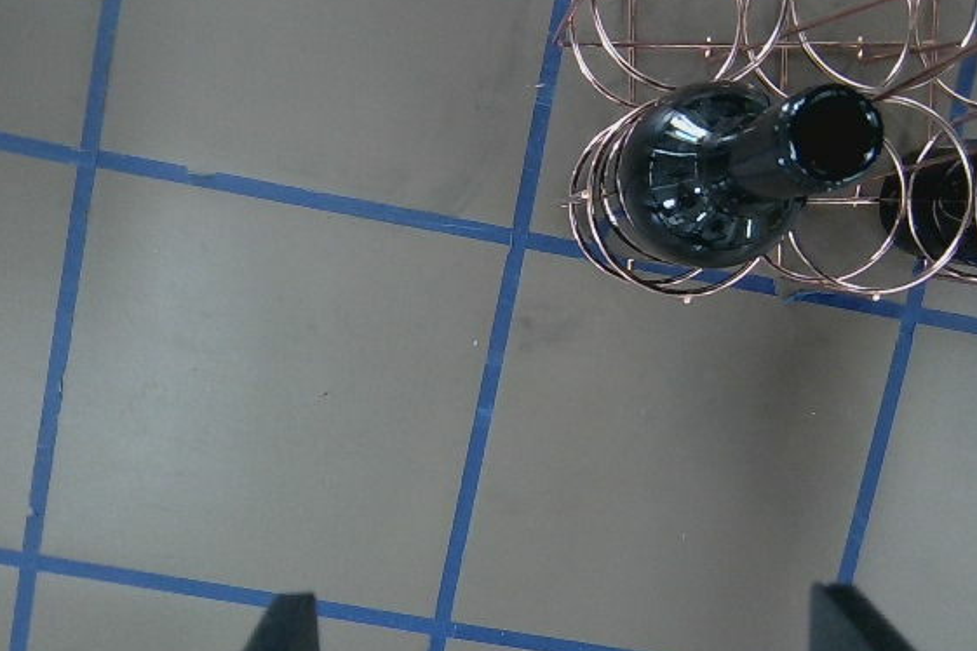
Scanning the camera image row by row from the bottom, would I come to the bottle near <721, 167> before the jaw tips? no
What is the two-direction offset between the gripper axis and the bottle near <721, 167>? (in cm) right 6.2 and up 9.5
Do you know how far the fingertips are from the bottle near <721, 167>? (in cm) 16.4
